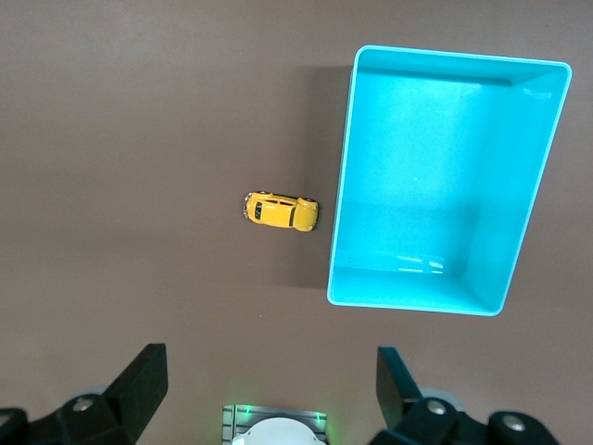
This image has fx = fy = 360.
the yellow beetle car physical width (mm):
45
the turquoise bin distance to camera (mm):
511
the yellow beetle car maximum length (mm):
108
